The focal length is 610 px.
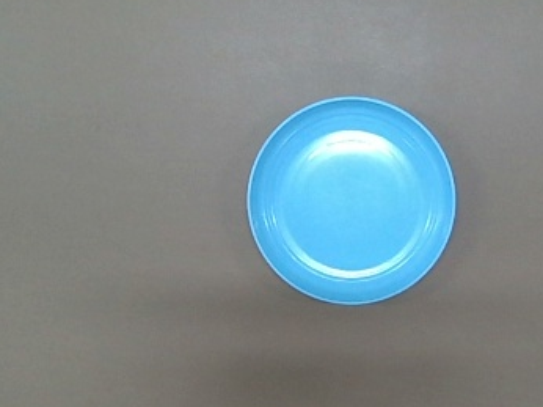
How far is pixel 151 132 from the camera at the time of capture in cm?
60.7

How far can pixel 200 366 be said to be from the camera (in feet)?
2.035

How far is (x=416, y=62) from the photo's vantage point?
22.57 inches

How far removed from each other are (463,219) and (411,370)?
16.0cm

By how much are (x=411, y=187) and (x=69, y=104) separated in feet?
1.120

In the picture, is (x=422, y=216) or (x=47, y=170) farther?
(x=47, y=170)

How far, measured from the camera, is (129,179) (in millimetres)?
613

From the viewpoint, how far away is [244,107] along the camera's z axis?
595 millimetres

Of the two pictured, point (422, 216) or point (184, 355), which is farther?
point (184, 355)

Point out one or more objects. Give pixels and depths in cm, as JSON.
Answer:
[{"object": "blue plate", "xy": [353, 200], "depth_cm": 58.7}]

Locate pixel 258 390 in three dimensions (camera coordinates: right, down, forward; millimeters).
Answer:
(-13, 190, 616)

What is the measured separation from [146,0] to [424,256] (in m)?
0.360

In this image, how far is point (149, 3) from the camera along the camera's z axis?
0.597 metres

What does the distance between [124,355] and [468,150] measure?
1.312ft

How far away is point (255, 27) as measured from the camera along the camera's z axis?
587mm

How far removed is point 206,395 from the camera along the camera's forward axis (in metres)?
0.622

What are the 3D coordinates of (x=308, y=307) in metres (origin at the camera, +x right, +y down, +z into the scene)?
(0.037, 0.103, 0.603)

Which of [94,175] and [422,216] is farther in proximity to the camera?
[94,175]
